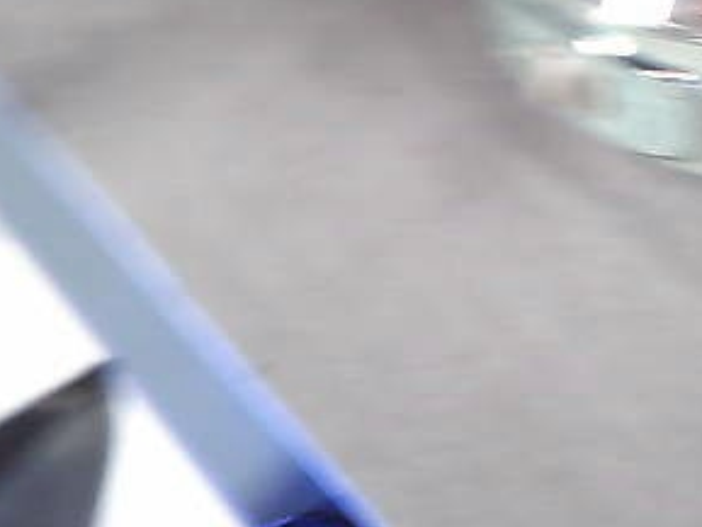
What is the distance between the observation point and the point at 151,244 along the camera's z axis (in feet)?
1.893

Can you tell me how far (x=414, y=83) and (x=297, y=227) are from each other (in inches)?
3.82

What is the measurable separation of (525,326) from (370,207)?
0.101 metres

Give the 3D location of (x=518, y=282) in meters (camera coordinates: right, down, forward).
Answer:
(0.079, 0.009, 0.513)

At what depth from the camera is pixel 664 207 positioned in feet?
1.652

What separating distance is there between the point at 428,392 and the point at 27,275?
227 millimetres

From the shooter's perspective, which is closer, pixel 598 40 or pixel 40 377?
pixel 598 40

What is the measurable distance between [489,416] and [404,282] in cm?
7.8

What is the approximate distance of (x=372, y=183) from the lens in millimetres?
553

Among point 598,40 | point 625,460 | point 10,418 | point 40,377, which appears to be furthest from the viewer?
point 40,377

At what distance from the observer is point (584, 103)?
0.448 m

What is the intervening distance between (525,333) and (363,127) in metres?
0.142

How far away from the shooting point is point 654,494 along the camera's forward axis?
463mm

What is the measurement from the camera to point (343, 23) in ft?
1.944

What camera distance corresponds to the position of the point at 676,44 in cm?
38.9

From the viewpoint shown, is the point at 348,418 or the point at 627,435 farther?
the point at 348,418

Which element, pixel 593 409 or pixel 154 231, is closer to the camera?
pixel 593 409

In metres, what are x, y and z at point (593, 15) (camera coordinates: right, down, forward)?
(0.092, -0.093, 0.402)

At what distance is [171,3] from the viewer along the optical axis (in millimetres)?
630

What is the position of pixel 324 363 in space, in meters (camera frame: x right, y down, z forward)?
(-0.012, 0.047, 0.527)

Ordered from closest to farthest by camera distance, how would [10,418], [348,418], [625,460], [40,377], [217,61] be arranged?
1. [10,418]
2. [625,460]
3. [348,418]
4. [40,377]
5. [217,61]

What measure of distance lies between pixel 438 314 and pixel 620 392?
9.2 centimetres

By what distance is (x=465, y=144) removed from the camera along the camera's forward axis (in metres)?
0.546
